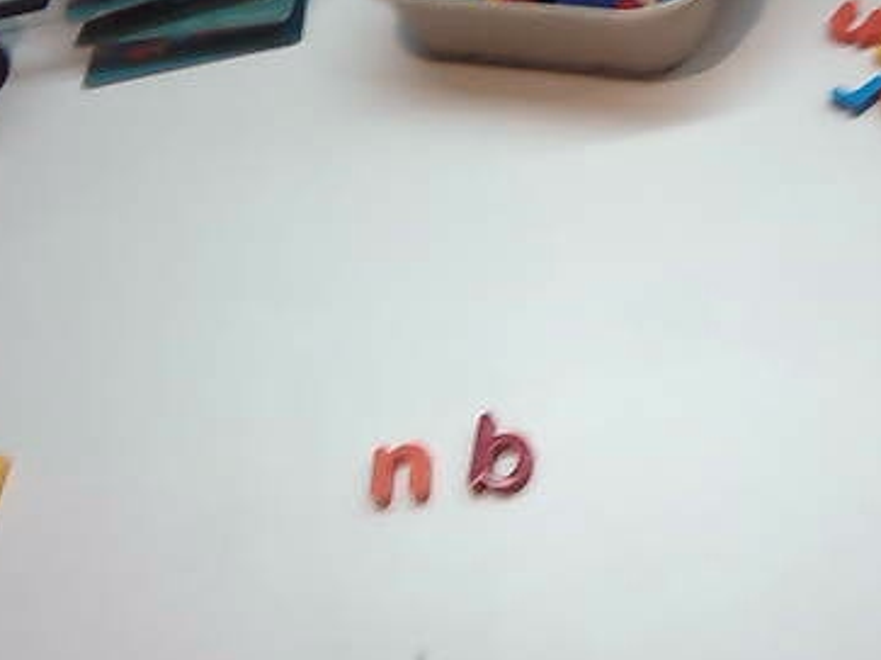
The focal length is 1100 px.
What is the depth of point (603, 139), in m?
0.50
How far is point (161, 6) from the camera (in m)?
0.62
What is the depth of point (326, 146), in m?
0.54
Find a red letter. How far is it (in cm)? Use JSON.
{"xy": [493, 442], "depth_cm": 40.8}
